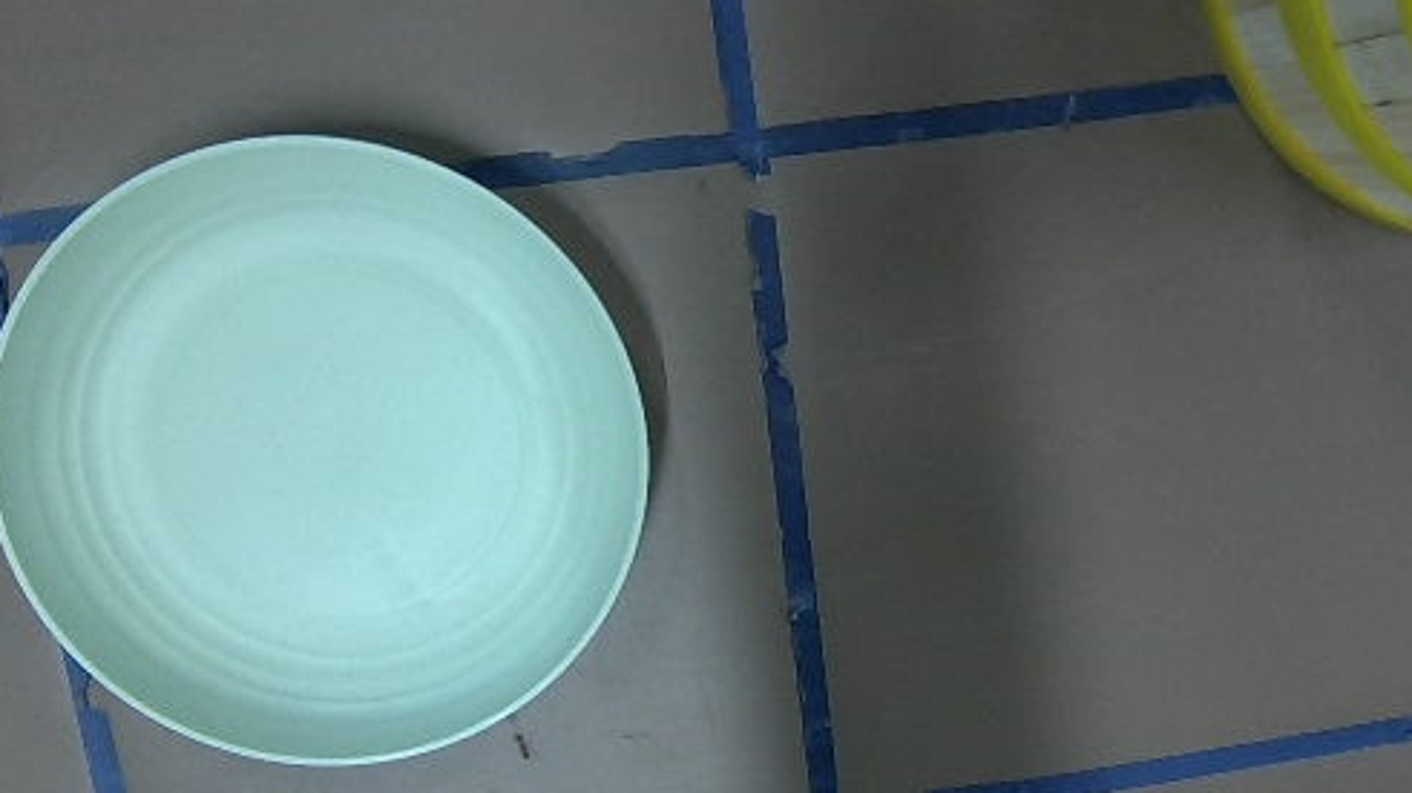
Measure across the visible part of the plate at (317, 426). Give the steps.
True size ≈ 20.4 cm
Edge pixels: (314, 139), (314, 762)
Apparent size = 762 - 139 = 623 px
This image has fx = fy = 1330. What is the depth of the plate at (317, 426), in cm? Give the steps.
Distance from the camera = focal length · true size / apparent size = 1330 · 20.4 / 623 = 43.6 cm
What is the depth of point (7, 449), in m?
0.41
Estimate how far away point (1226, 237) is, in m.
0.46
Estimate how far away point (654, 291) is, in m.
0.44
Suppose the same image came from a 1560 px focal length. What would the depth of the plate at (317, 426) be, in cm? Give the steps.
Distance from the camera = focal length · true size / apparent size = 1560 · 20.4 / 623 = 51.1 cm
